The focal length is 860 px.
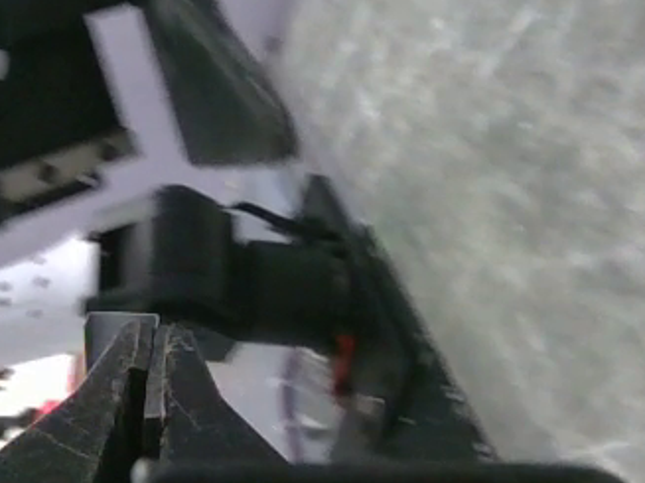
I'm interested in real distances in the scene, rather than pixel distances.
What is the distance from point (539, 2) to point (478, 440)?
19.2cm

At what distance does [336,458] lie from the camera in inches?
20.03

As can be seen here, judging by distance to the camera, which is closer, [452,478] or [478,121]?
[452,478]

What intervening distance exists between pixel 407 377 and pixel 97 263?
17.6cm

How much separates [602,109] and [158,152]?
50.3 cm

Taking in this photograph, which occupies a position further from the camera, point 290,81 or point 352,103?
point 290,81

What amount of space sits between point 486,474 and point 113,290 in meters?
0.434

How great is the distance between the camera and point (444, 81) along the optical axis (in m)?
0.454

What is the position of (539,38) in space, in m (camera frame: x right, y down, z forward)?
(0.091, -0.087, 0.383)

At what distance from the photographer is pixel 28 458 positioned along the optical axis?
0.084m

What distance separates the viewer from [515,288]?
0.380 meters

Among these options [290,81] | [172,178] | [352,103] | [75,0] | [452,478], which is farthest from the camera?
[172,178]

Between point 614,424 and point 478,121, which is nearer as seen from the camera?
point 614,424

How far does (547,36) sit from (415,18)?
0.422 feet

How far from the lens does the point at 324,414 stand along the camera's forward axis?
0.541m

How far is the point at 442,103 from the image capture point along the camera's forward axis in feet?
1.493

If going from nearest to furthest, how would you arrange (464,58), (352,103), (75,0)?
(75,0)
(464,58)
(352,103)

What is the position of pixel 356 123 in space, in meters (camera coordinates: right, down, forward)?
(0.019, -0.075, 0.554)

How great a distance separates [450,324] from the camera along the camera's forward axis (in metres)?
0.427

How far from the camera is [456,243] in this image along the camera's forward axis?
0.430 m

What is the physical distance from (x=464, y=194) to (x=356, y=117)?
5.82 inches

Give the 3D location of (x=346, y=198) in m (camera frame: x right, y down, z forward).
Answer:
(0.013, -0.028, 0.560)

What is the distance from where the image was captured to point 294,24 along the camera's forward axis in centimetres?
68.6
